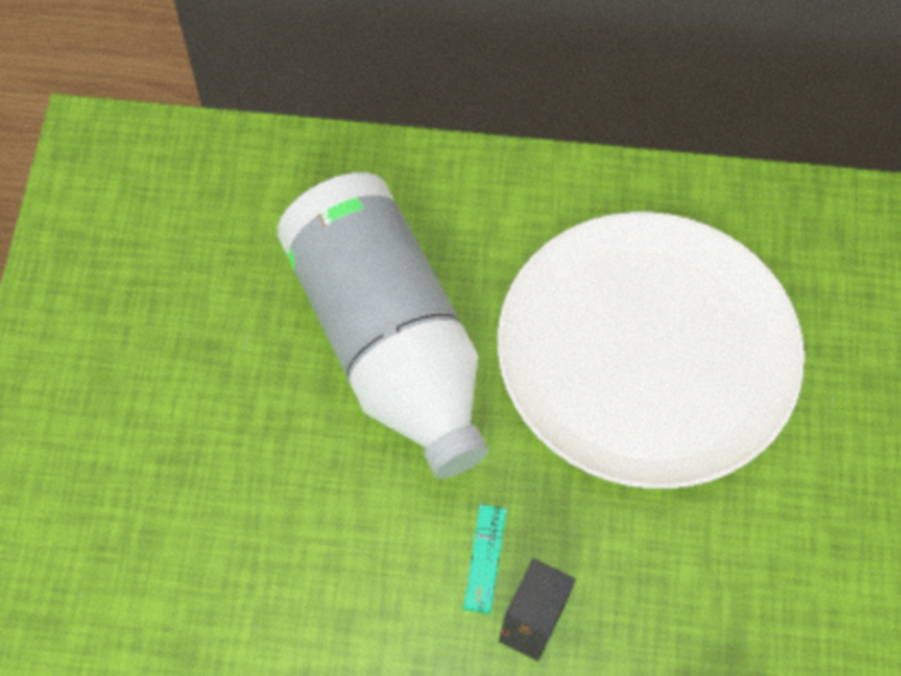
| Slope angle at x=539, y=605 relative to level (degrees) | 0 |
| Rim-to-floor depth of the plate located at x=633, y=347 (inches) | 0.4 |
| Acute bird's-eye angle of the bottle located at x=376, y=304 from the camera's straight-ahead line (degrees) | 28 |
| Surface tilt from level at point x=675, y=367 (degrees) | 0 |
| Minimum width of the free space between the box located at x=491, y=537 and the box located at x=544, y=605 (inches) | 0.4 |
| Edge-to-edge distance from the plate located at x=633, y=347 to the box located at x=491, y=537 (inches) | 1.5 |
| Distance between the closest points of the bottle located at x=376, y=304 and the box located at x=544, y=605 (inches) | 2.5 |
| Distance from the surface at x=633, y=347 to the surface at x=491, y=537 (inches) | 5.3 |
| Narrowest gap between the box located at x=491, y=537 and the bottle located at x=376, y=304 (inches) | 0.8 |
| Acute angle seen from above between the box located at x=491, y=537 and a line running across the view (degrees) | 81 |
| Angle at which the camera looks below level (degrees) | 64 |
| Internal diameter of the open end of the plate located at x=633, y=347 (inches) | 6.3 |
